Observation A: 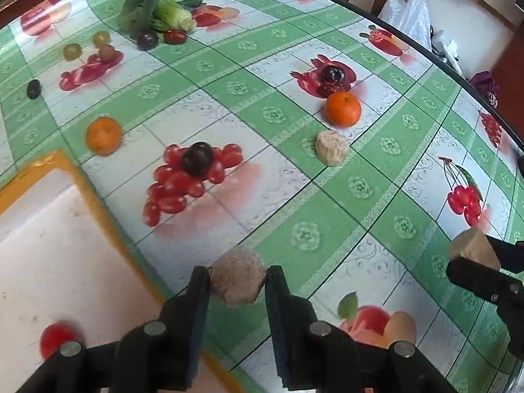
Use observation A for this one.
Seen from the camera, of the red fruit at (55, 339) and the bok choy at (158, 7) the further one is the bok choy.
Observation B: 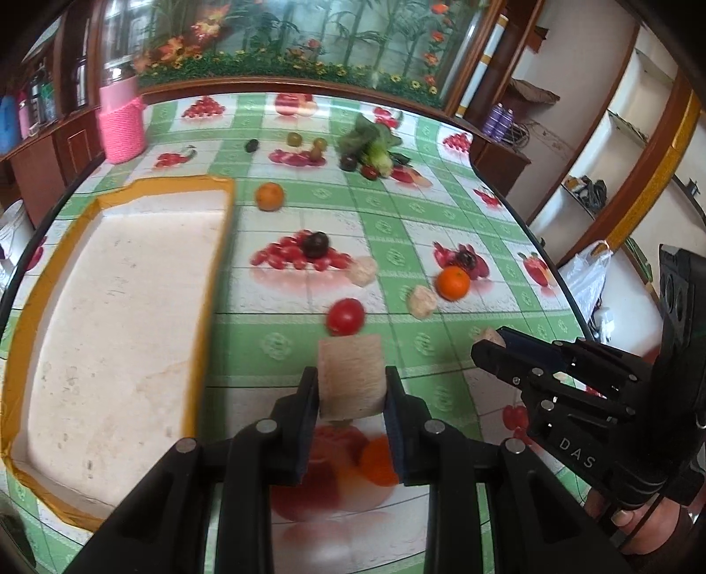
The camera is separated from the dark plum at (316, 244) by 24 cm.
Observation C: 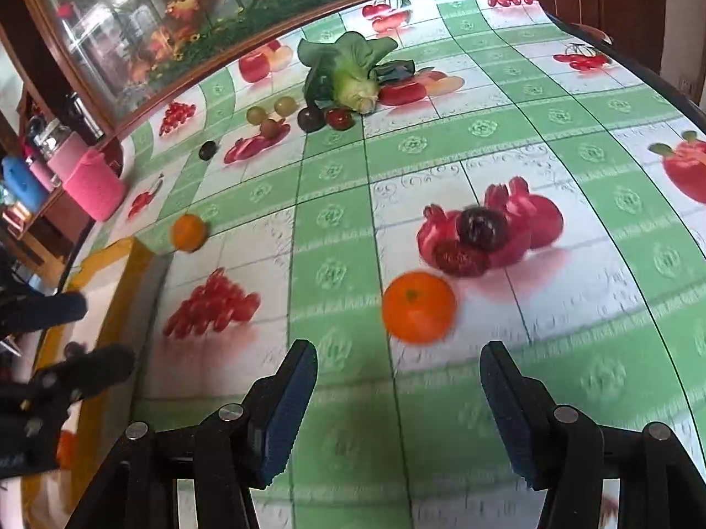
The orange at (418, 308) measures 3 cm across.
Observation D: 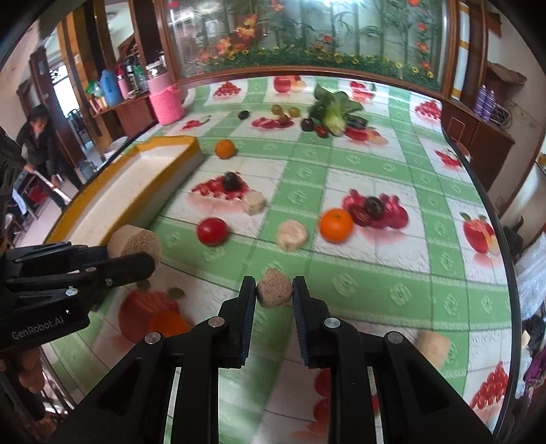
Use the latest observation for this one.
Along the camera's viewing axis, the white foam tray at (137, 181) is 31 cm out.
